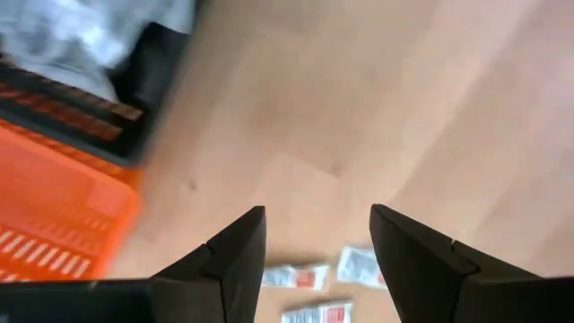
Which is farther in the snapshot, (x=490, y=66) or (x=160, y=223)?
(x=160, y=223)

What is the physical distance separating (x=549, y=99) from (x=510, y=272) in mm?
194

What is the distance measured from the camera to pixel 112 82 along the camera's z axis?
14.9 cm

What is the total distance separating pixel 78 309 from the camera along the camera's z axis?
3.5 cm

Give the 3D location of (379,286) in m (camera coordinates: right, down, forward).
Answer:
(0.076, 0.103, 0.243)

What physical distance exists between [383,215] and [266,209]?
0.402 ft

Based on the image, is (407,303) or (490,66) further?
(490,66)

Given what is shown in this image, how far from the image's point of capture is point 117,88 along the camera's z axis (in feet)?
0.514

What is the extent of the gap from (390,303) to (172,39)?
10.28 inches

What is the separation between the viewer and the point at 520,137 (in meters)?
0.199

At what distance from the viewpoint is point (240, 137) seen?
0.183 m

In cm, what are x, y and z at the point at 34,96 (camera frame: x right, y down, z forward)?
(-11.3, -3.0, 12.7)

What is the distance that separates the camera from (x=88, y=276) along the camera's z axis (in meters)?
0.189

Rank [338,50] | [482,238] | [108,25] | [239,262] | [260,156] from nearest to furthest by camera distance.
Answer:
1. [239,262]
2. [108,25]
3. [338,50]
4. [260,156]
5. [482,238]

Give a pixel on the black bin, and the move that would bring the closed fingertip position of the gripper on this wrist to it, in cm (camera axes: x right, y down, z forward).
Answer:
(107, 76), offset (-10.1, -6.3, 3.3)

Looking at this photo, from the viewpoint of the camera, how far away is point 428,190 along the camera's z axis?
0.210m

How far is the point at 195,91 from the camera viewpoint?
17.0cm

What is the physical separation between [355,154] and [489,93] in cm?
9.3
